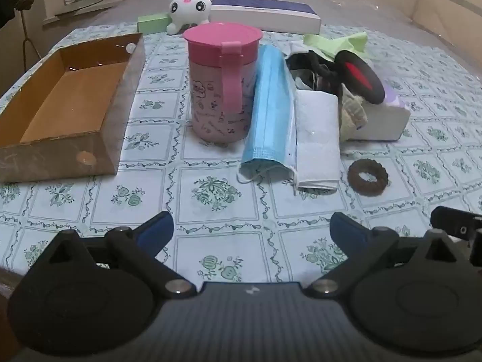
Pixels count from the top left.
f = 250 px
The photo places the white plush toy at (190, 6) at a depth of 58.0 centimeters.
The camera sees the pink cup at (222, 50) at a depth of 23.5 centimeters.
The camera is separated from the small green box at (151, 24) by 62.2 centimeters.
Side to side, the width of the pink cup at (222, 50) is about 7.7 centimeters.
